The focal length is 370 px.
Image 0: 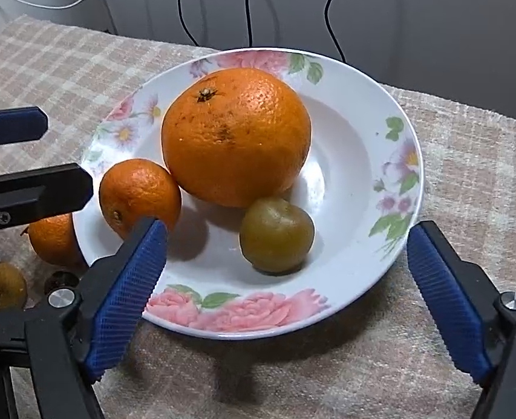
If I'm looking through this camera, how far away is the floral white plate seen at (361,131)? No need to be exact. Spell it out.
one hundred ninety-three millimetres
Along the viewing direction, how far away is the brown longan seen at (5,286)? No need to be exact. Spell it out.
one hundred sixty-seven millimetres
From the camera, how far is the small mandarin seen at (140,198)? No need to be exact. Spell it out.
one hundred fifty-three millimetres
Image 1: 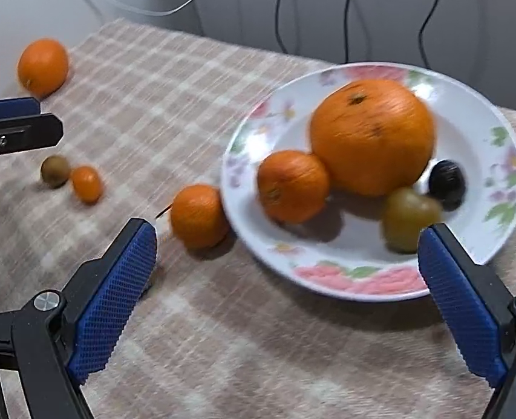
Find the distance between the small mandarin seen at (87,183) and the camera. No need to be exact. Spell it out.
two hundred fifty-six millimetres
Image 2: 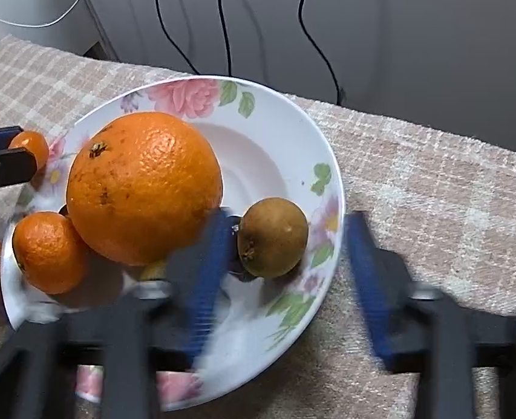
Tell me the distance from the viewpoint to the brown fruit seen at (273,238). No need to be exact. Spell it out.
one hundred thirty-one millimetres
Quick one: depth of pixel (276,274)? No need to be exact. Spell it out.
one hundred thirty-eight millimetres
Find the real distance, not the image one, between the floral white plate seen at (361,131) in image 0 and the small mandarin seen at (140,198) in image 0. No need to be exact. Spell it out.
one hundred nineteen millimetres
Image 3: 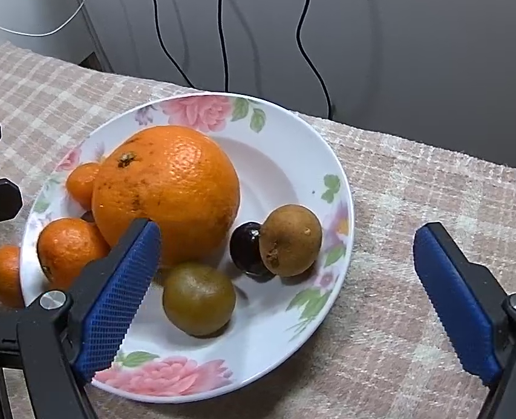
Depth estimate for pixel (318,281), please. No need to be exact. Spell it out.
one hundred fifty-three millimetres
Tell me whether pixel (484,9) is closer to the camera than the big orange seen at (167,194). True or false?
false
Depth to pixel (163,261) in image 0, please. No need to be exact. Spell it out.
one hundred nineteen millimetres
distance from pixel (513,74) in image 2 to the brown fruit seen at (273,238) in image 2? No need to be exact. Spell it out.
three hundred twenty-five millimetres
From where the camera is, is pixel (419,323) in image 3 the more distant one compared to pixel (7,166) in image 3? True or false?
false
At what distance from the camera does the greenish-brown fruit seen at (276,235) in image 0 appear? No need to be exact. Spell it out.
one hundred fifty-five millimetres
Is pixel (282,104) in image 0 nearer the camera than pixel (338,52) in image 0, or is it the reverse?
pixel (282,104) in image 0
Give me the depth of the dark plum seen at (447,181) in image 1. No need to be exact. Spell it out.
one hundred eighty-eight millimetres
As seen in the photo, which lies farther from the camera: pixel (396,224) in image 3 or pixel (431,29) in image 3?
pixel (431,29) in image 3
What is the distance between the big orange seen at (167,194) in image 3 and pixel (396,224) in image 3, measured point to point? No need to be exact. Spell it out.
one hundred nineteen millimetres
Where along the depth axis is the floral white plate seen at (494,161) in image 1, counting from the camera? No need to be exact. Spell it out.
one hundred eighty-six millimetres
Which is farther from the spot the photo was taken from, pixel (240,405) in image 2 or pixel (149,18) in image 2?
pixel (149,18) in image 2
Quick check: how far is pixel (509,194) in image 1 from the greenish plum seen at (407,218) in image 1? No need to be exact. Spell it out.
sixty-one millimetres
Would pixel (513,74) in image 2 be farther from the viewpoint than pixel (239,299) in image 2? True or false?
true
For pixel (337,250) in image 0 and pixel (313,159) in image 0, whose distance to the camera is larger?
pixel (313,159) in image 0
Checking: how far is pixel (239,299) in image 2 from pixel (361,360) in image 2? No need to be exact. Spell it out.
fifty-seven millimetres
